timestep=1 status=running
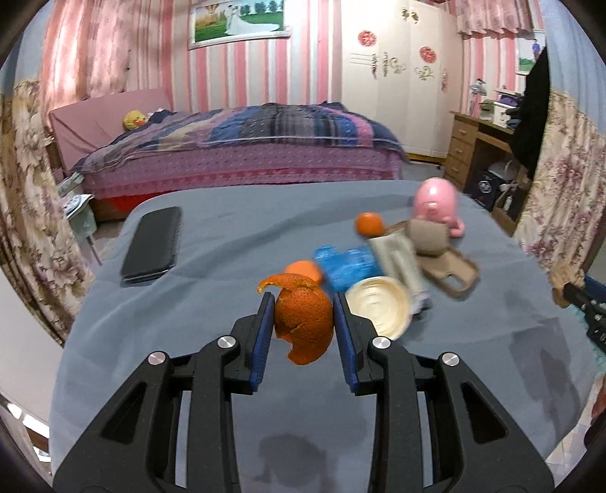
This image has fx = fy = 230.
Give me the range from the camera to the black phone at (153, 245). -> 27.9 centimeters
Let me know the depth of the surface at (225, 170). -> 114.1 centimeters
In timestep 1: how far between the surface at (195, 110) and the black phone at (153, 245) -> 315.1 centimeters
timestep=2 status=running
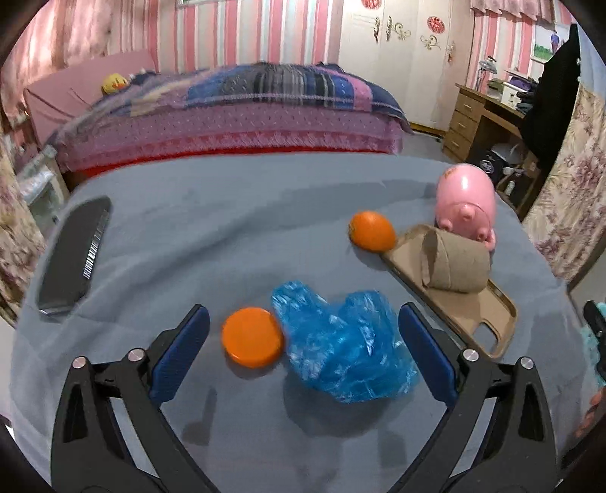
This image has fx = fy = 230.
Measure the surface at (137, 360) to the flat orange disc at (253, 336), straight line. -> 8.4 centimeters
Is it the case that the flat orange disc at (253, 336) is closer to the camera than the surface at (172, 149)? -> yes
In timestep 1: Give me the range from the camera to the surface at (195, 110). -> 256.9 centimeters
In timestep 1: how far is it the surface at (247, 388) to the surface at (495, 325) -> 27.3 centimeters
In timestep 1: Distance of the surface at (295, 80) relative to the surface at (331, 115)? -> 177.3 centimeters
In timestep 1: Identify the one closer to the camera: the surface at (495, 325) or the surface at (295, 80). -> the surface at (495, 325)
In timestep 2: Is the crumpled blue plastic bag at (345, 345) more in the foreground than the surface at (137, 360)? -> no
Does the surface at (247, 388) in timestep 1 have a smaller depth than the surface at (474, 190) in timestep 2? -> yes
